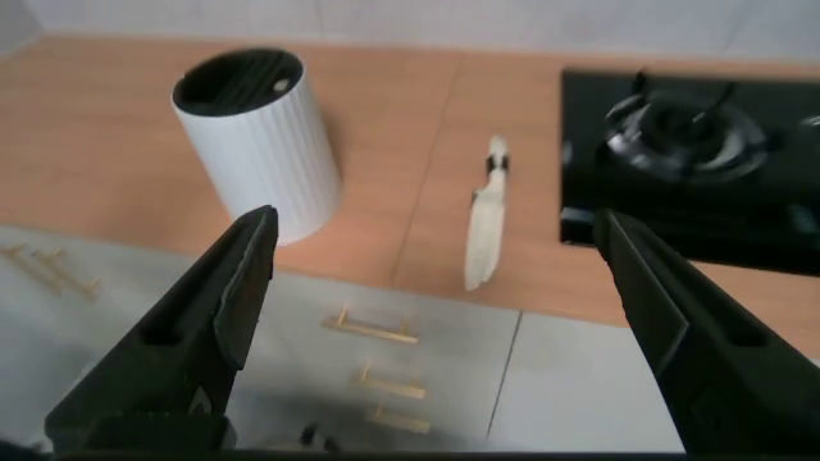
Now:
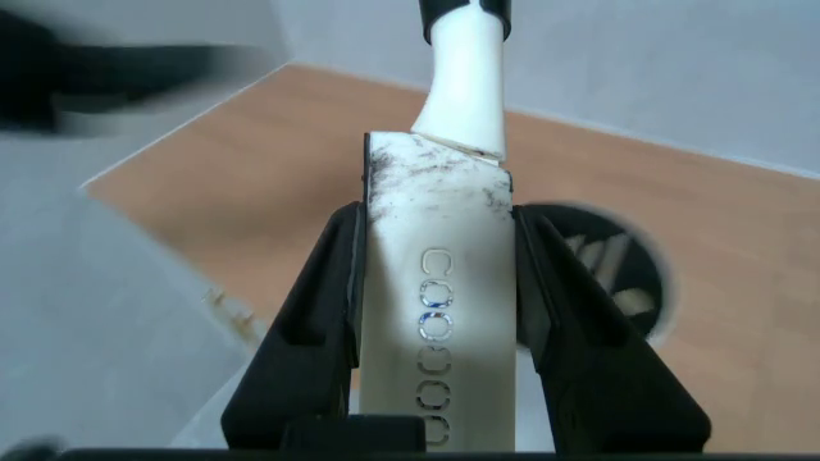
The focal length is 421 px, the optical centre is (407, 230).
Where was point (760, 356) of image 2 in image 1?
[424, 144]
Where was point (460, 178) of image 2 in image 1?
out of view
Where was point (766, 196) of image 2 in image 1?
[437, 53]
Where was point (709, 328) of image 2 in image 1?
[395, 137]
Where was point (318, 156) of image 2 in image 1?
[71, 97]
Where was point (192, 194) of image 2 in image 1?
out of view
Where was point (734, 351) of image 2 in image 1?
[409, 145]
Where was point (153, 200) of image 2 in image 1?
out of view
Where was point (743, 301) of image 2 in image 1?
[418, 117]
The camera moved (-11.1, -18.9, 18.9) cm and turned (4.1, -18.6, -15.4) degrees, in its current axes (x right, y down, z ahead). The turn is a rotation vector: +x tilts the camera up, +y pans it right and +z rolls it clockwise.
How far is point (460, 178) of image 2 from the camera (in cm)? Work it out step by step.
In image 1: out of view, so can't triangulate
Depth ≈ 13.2 cm
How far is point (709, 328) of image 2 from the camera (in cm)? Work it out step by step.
In image 1: (395, 137)
Lens distortion: small
Without the rotation = (395, 137) rotated by (-4.1, 18.6, 15.4) degrees = (556, 183)
Shift in x = 556 − 709 = -153 px
Pixels from centre = 556 − 407 = 149 px
Depth = (focal length × move right − pixels from centre × move ahead) ÷ shift = (421 × (-11.1) − 149 × 18.9) ÷ (-153) = (-4673.1 − 2816.1) ÷ (-153) = -7489.2 ÷ (-153) = 48.9 cm
